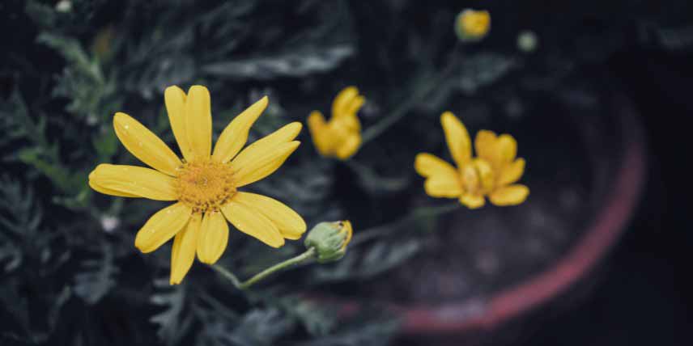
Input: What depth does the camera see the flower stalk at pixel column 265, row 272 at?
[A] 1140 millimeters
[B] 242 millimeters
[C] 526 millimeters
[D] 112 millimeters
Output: [B]
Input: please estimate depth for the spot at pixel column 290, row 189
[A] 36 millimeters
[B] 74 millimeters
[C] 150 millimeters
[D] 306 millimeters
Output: [D]
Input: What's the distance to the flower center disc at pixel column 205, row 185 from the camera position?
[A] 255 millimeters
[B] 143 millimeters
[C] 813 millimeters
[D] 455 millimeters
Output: [A]
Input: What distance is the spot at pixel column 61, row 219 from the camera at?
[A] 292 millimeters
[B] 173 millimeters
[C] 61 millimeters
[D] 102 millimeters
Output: [A]
